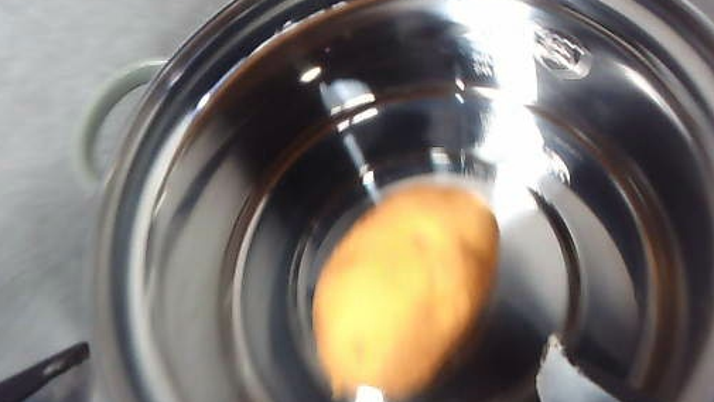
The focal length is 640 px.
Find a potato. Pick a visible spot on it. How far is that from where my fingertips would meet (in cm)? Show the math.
Where the fingertips would meet: pixel (319, 360), depth ≈ 13.4 cm
Potato: pixel (405, 289), depth ≈ 23.4 cm
Ahead = object depth − fingertip depth = 23.4 − 13.4 = 10.0 cm
Right of the fingertips ≈ 3.2 cm
Down from the fingertips ≈ -0.7 cm
Straight-line distance = √(ahead² + right² + down²) = √(10.0² + 3.2² + (-0.7)²) = 10.5 cm
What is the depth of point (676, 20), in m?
0.206
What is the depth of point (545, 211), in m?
0.292
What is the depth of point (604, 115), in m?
0.242
